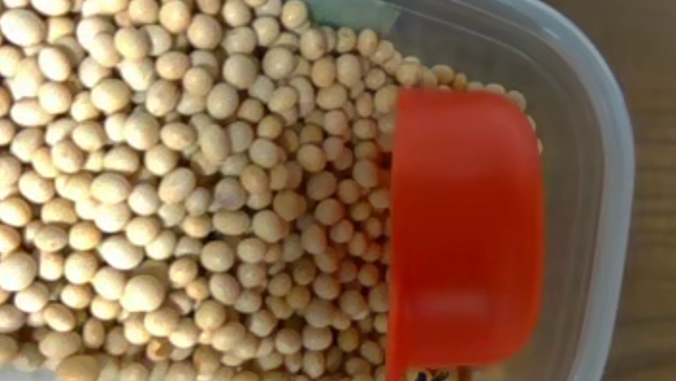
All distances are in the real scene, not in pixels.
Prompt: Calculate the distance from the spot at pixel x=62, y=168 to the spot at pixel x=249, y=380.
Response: ~0.06 m

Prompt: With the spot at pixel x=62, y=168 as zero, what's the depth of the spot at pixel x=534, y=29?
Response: ~0.02 m

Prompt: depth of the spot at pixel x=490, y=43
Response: ~0.16 m

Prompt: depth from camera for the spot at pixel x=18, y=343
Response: ~0.13 m

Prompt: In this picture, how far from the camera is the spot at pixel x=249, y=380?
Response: ~0.15 m

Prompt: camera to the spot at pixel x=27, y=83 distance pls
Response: ~0.13 m

